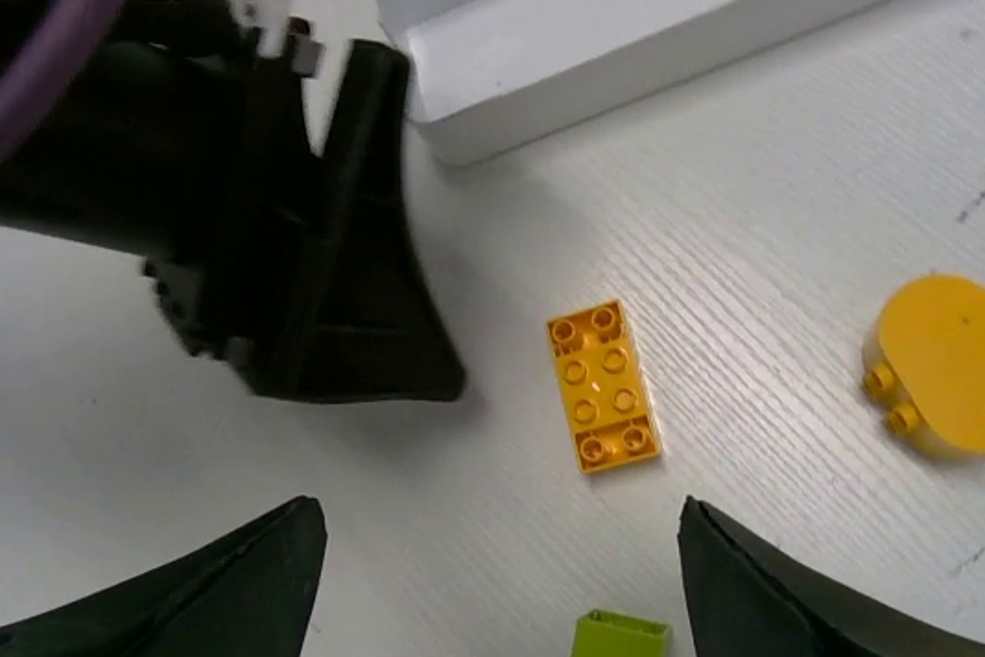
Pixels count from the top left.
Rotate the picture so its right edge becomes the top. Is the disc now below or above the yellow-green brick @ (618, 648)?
Above

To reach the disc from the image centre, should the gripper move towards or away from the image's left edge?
Away from

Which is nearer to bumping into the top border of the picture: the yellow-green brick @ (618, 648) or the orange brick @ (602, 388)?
The orange brick

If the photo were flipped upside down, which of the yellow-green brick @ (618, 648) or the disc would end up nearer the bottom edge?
The disc

